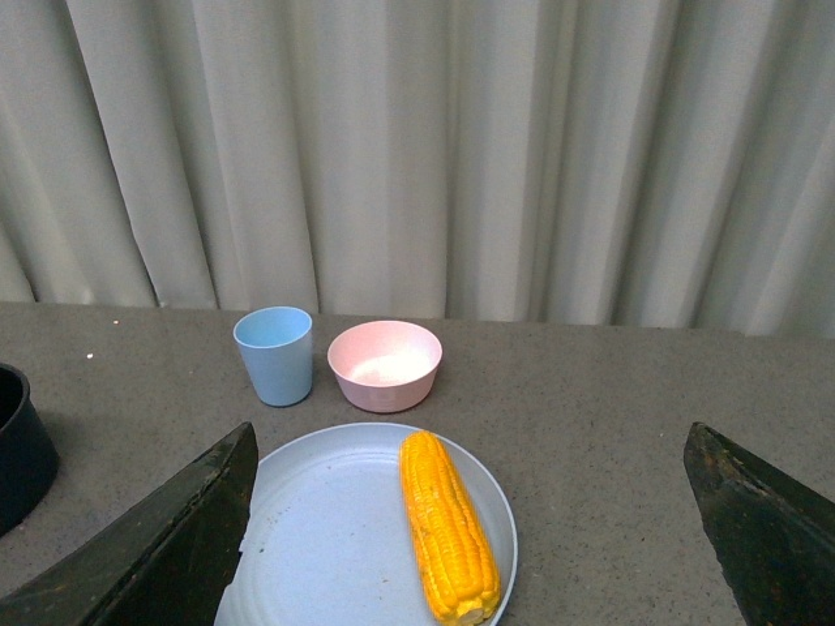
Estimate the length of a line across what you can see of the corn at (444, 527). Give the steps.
Real size: about 4.7 cm
Edge pixels: (412, 535), (478, 520)
Size in the image = sqrt((478 - 412)^2 + (535 - 520)^2) = 68 px
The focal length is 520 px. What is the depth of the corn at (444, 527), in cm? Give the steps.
Depth = focal length * real size / size in the image = 520 * 4.7 / 68 = 35.9 cm
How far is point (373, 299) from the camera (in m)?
0.692
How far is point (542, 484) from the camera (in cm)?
44.7
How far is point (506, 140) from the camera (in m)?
0.573
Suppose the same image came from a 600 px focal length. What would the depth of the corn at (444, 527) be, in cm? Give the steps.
Depth = focal length * real size / size in the image = 600 * 4.7 / 68 = 41.5 cm
